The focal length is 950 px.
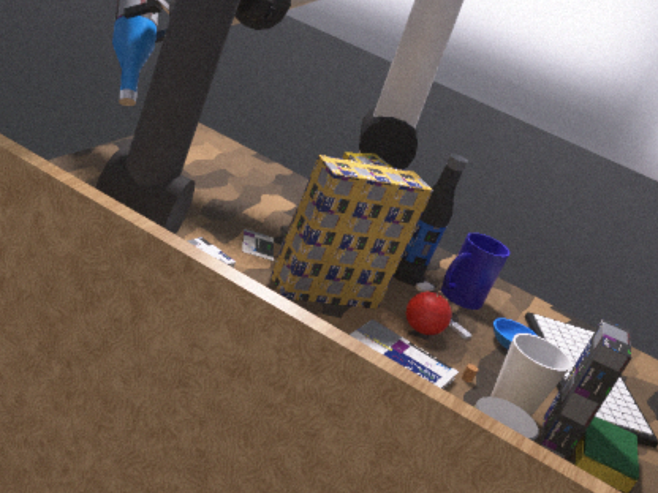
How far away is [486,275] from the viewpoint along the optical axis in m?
1.65

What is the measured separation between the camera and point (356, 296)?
1.52 m

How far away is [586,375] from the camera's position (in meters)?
1.31

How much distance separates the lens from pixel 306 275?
4.783 ft

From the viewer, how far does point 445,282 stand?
164.1 cm

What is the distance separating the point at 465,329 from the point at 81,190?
92.1cm

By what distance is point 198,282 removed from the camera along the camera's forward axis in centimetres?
78.3

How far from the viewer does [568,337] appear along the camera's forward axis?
1.68m

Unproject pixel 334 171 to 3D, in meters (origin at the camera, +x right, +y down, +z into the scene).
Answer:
(0.007, -0.108, 1.384)

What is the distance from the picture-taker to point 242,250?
1.56m

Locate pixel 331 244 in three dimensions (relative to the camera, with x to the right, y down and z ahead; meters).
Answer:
(0.003, -0.004, 1.443)

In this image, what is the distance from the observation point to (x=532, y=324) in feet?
5.53

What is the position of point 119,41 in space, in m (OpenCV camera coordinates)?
(-0.365, -0.360, 1.631)

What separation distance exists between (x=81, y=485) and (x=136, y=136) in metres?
0.51

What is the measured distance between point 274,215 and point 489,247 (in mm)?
376
